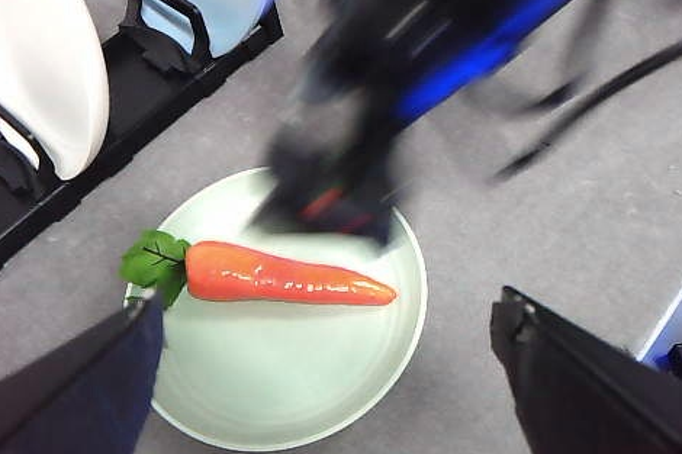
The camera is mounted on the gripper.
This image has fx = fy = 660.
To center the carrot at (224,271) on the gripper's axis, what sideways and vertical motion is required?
70 mm left, 138 mm down
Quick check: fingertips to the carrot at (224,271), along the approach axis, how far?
about 269 mm
